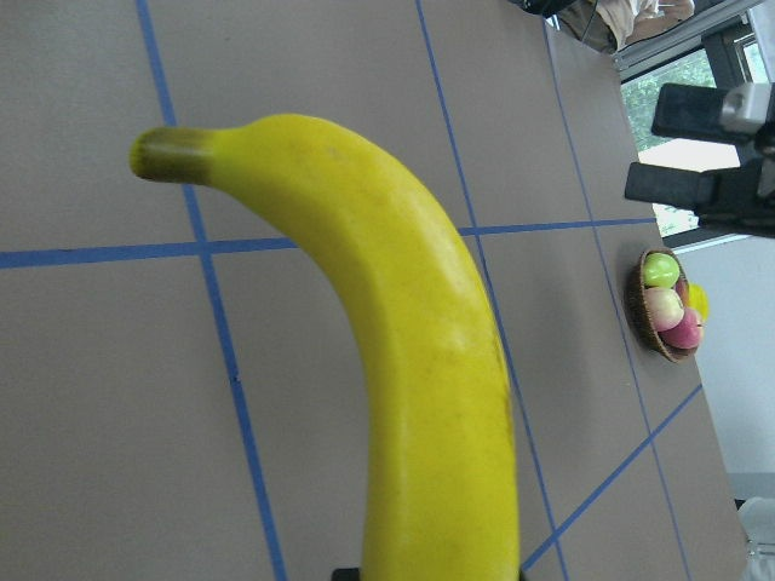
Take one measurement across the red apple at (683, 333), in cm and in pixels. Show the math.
Actual span ≈ 7.9 cm
Edge pixels: (672, 345), (700, 317)
Span in pixels = √((700 - 672)² + (345 - 317)²) = 40 px
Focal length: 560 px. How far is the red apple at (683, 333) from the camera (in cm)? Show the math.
Distance = focal length · actual span / span in pixels = 560 · 7.9 / 40 = 110.6 cm
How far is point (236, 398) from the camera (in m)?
0.427
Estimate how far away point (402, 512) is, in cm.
12.2
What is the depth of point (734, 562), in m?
1.200
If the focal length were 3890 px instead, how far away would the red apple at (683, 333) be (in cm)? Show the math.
Distance = focal length · actual span / span in pixels = 3890 · 7.9 / 40 = 768.3 cm
